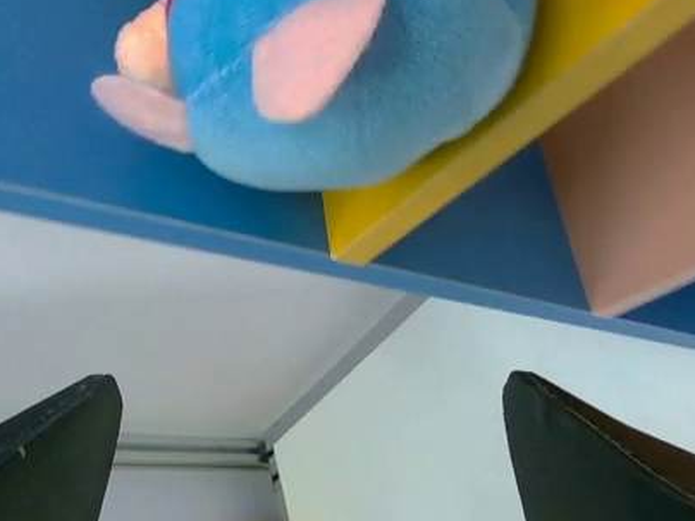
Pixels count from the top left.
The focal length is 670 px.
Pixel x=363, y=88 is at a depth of 122 millimetres.
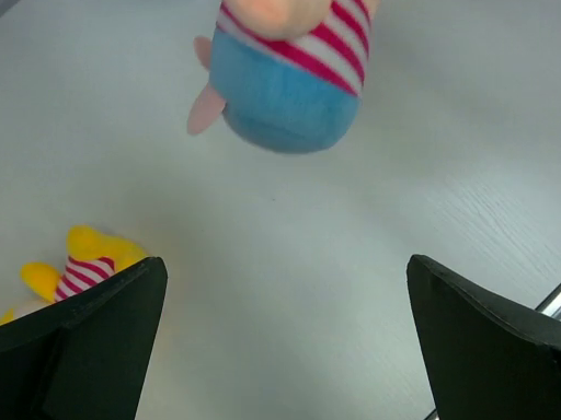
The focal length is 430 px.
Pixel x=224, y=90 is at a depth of 175 millimetres.
